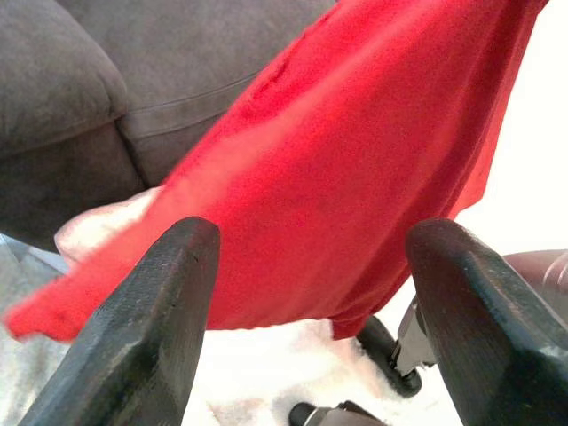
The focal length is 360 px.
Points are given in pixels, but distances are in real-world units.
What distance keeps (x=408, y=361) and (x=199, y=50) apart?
2.013 feet

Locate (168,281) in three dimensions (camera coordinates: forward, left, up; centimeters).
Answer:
(6.5, 2.1, -1.3)

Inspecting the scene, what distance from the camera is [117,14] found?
1.894 feet

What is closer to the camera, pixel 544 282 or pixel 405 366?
pixel 544 282

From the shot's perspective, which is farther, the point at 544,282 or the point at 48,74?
the point at 48,74

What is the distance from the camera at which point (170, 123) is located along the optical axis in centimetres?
54.1

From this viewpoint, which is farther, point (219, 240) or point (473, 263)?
point (219, 240)

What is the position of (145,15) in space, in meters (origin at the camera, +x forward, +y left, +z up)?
(0.585, 0.228, 0.317)

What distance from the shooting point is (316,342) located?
70.4 centimetres

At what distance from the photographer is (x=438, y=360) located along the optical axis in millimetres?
82

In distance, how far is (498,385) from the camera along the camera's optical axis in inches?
2.37

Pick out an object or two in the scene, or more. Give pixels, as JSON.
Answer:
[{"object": "red fabric", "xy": [354, 151]}]

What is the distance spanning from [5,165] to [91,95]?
0.404 feet

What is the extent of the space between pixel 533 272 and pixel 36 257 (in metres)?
0.83

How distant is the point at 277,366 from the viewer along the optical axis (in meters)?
0.67

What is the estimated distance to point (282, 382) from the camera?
25.94 inches

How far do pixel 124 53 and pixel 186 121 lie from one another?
0.13 m

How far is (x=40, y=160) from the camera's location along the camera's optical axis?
1.358 feet
